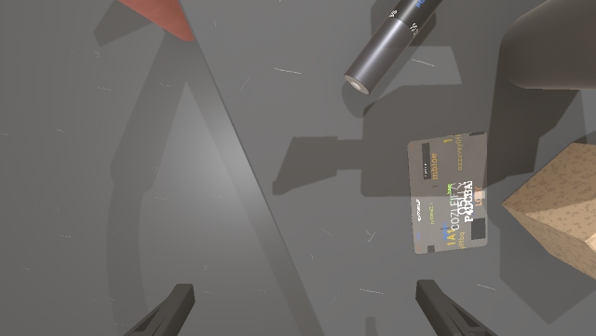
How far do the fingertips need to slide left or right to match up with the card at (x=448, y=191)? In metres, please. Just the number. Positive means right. 0.105
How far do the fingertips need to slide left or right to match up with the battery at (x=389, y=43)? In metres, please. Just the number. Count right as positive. 0.049
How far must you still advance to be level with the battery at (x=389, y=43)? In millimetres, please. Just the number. 69
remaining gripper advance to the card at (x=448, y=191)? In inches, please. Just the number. 3.4
